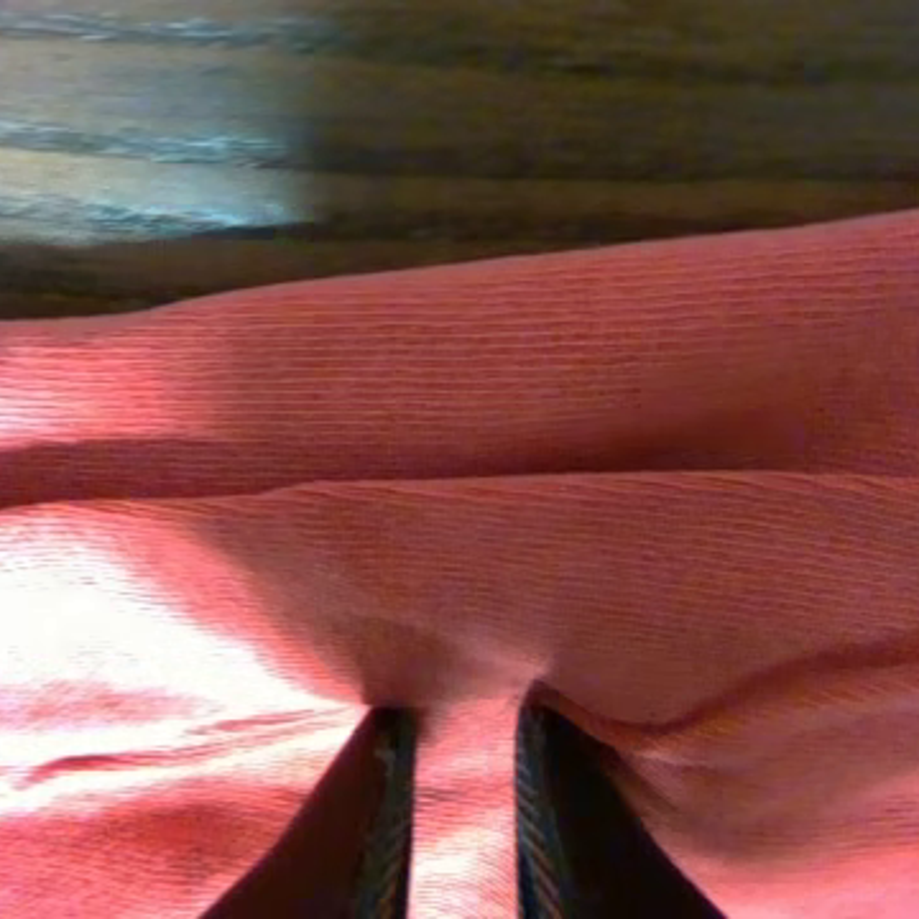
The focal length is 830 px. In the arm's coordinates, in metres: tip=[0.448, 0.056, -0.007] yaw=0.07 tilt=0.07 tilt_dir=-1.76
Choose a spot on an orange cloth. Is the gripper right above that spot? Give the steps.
Orange cloth: pixel (825, 488)
Spot straight below the gripper: (468, 759)
Error right in the image: about 0.032 m
Error up in the image: about 0.039 m
Image right, in the arm's axes = (cos(yaw), sin(yaw)) = (cos(0.07), sin(0.07)) = (0.998, 0.070)
Image up, in the arm's axes = (-sin(yaw), cos(yaw)) = (-0.070, 0.998)
Move = error right * image right + error up * image up = 0.032 * (0.998, 0.070) + 0.039 * (-0.070, 0.998) = (0.029, 0.041) m
Target = tip + move = (0.448, 0.056) + (0.029, 0.041) = (0.477, 0.097) m
Length of the move = sqrt(0.029^2 + 0.041^2) = 0.050 m
Lined up (within 0.02 m)? 0.050 >= 0.02, so no
